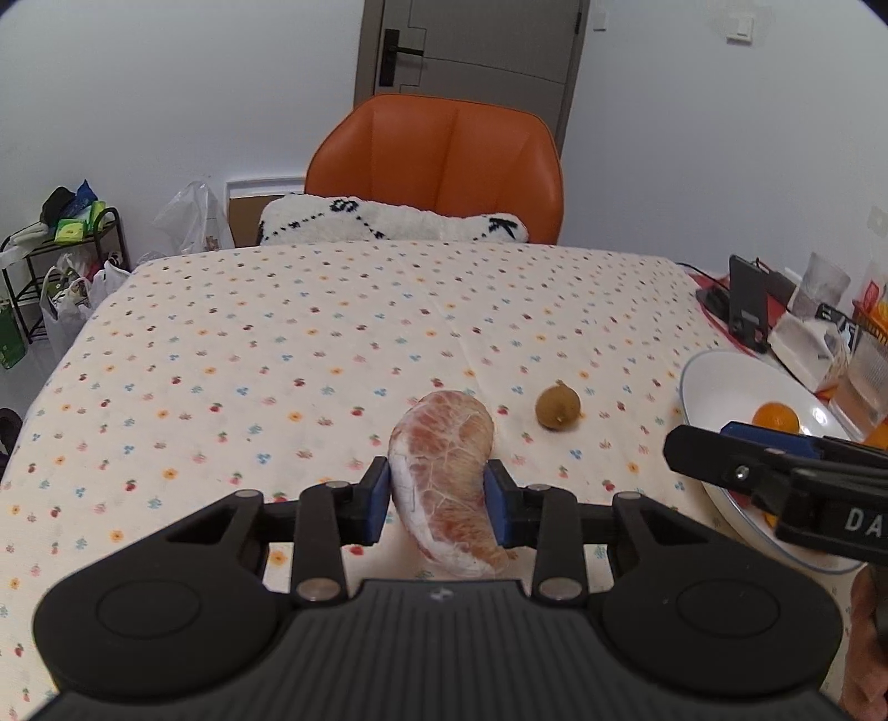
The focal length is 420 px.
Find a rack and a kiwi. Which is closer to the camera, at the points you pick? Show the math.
Rack: pixel (115, 223), depth ≈ 121.3 cm
Kiwi: pixel (559, 401), depth ≈ 24.0 cm
Depths: 24.0 < 121.3
Closer: kiwi
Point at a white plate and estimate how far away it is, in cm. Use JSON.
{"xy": [722, 386], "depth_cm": 27.2}
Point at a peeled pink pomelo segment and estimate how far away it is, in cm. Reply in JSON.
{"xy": [442, 441], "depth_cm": 16.0}
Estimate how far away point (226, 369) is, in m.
0.255
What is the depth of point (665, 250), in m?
1.110
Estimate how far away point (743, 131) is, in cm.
72.1
